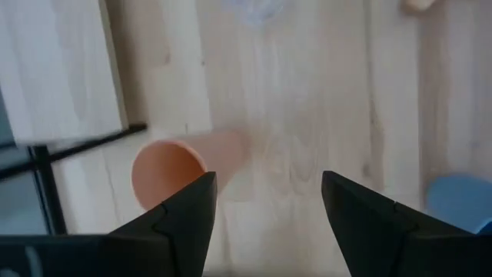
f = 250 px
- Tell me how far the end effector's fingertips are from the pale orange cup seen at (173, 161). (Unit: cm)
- 14.9cm
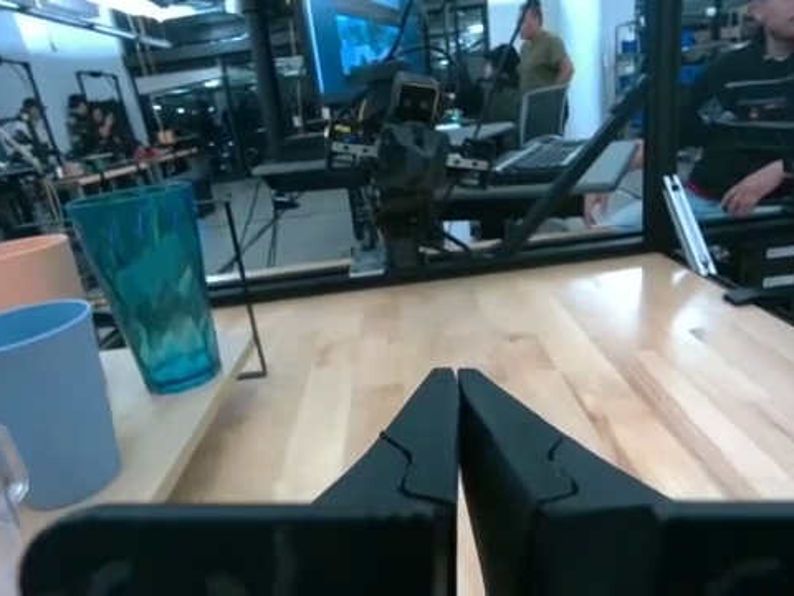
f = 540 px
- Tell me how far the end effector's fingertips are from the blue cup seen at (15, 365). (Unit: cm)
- 26.2cm
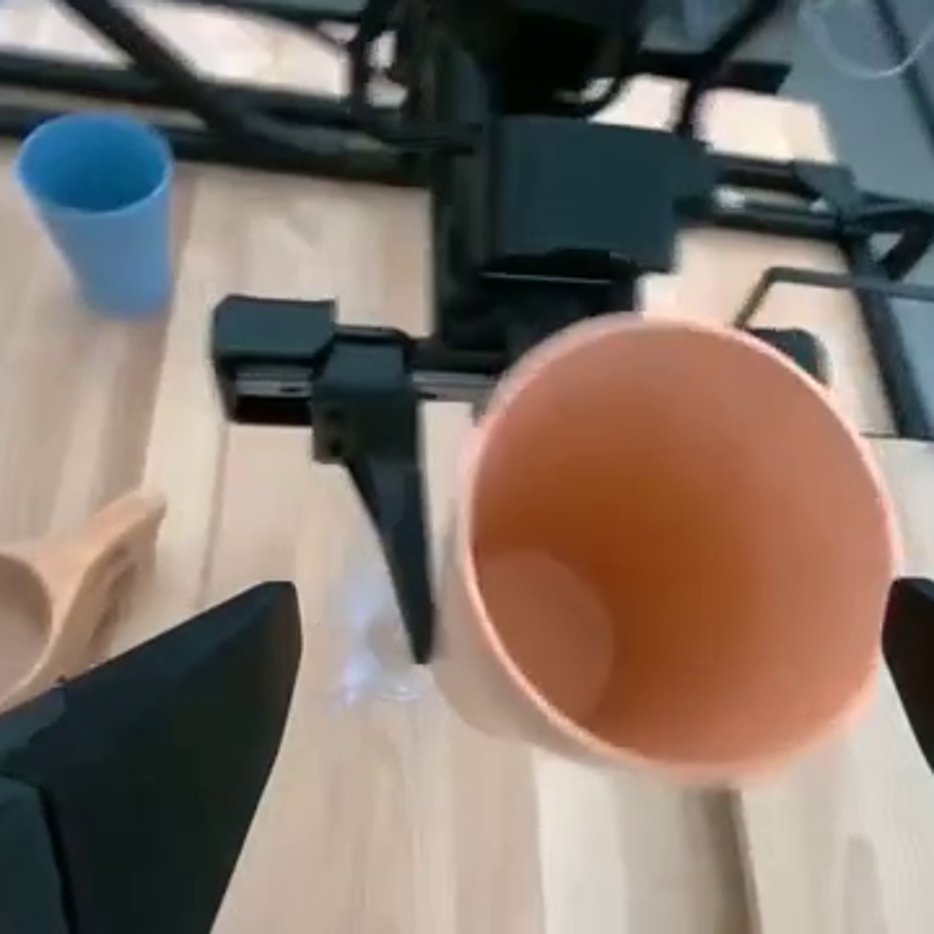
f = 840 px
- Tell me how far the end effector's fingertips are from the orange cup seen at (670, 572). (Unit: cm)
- 10.5cm
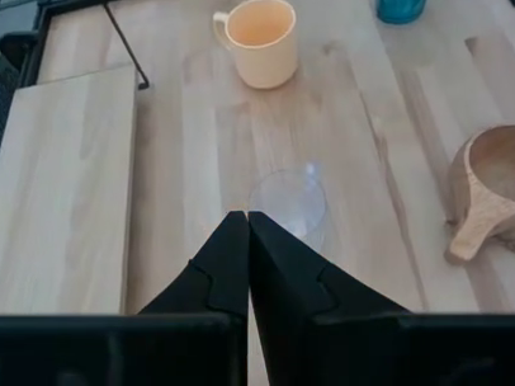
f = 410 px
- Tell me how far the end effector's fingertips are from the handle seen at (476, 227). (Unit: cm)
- 32.3cm
